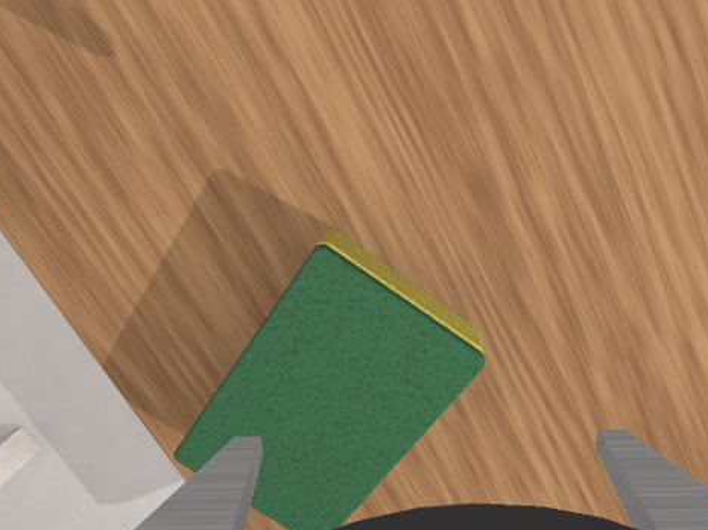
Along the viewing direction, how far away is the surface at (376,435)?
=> 21.3 centimetres
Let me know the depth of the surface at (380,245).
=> 21.7 centimetres
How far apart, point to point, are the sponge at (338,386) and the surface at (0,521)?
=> 148.0 centimetres
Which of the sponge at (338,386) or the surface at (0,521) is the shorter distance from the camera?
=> the sponge at (338,386)
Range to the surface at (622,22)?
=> 18.2 centimetres
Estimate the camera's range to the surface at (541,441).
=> 23.3 centimetres
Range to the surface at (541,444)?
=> 23.4 centimetres
